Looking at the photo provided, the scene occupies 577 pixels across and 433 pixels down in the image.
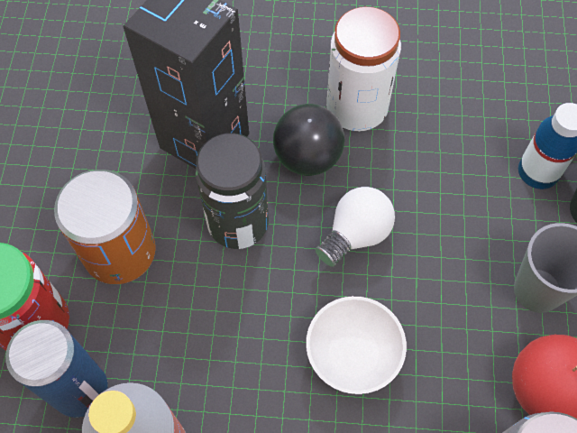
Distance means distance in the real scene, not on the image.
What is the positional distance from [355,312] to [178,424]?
20.4cm

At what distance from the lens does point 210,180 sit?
0.667 meters

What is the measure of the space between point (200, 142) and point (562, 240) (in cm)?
35.7

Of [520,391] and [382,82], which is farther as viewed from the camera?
[382,82]

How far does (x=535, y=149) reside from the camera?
0.766 m

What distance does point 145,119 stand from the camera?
84.9 cm

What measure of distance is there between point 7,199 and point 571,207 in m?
0.588

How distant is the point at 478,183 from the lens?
814 millimetres

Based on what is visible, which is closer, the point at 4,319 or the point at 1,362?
the point at 4,319

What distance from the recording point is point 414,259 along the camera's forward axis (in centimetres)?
77.7

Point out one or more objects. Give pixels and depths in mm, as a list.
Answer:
- cup (552,266): 755 mm
- can (105,225): 672 mm

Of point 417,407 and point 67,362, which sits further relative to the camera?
point 417,407

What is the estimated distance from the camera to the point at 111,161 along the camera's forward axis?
0.826 m

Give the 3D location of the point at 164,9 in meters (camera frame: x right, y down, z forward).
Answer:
(-0.106, -0.177, 0.656)

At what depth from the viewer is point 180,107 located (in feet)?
2.349

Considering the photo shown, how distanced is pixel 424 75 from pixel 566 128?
203mm

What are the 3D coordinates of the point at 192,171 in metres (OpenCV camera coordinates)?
(-0.103, -0.048, 0.820)

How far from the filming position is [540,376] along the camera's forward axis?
65.7cm
